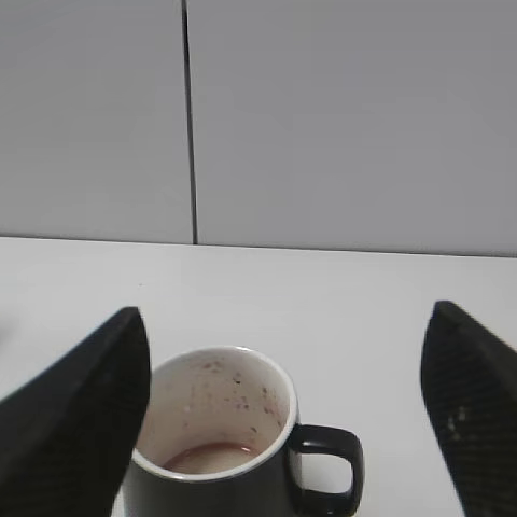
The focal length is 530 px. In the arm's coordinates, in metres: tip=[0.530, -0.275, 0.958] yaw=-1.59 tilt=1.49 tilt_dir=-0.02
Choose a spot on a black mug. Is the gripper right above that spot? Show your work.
Black mug: pixel (222, 442)
Where the gripper would land: below the image
Gap right in the image ~ -0.037 m
Gap up in the image ~ 0.122 m
Image right, in the arm's axes = (cos(yaw), sin(yaw)) = (cos(-1.59), sin(-1.59)) = (-0.019, -1.000)
Image up, in the arm's axes = (-sin(yaw), cos(yaw)) = (1.000, -0.019)
Move = gap right * image right + gap up * image up = -0.037 * (-0.019, -1.000) + 0.122 * (1.000, -0.019) = (0.123, 0.035) m
New position = tip + move = (0.530, -0.275) + (0.123, 0.035) = (0.653, -0.240) m
Length of the move = sqrt(0.123**2 + 0.035**2) = 0.128 m
Lined up (within 0.02 m)? 0.128 >= 0.02, so no
